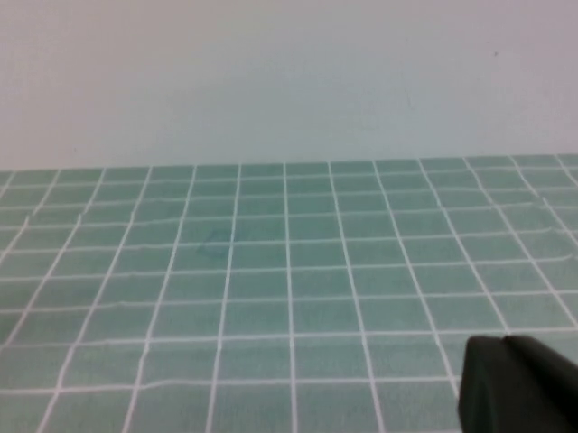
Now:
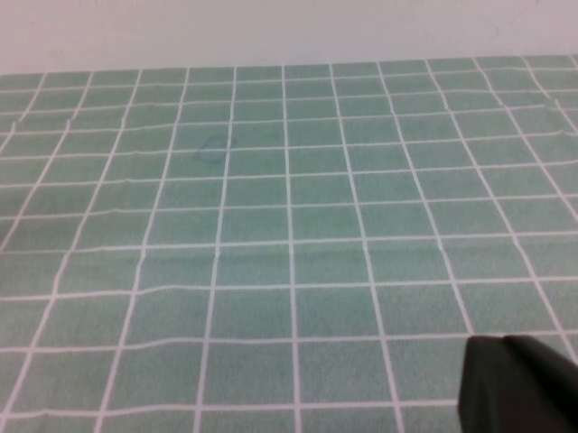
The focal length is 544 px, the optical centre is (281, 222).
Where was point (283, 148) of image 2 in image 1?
[284, 242]
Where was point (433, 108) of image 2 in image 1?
[427, 205]
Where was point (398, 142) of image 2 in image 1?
[394, 237]
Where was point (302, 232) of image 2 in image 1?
[302, 325]
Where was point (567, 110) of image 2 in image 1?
[555, 208]
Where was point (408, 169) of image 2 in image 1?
[405, 263]
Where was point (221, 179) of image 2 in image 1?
[224, 272]
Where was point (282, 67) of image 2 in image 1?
[283, 164]
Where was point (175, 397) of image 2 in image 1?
out of view
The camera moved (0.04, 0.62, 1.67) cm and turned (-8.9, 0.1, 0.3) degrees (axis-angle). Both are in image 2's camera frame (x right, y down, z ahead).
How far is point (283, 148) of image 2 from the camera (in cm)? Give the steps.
Match in image 1: (284, 242)
Lens distortion: small
Without the rotation = (284, 242) rotated by (8.9, -0.1, -0.3) degrees = (283, 157)
Disparity in y = 157 - 148 = 9 px, too small to triangulate
Depth: about 45.7 cm
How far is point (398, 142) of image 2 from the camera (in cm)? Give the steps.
Match in image 1: (394, 237)
Lens distortion: small
Without the rotation = (394, 237) rotated by (8.9, -0.1, -0.3) degrees = (394, 152)
Disparity in y = 152 - 142 = 10 px
Pixels from centre = 152 - 222 = -70 px
Depth = (focal length * move down - pixels from centre * move ahead) / disparity = (544 * 0.62 - (-70) * 1.67) / 10 = (337.28 - (-116.9)) / 10 = 454.18 / 10 = 45.4 cm
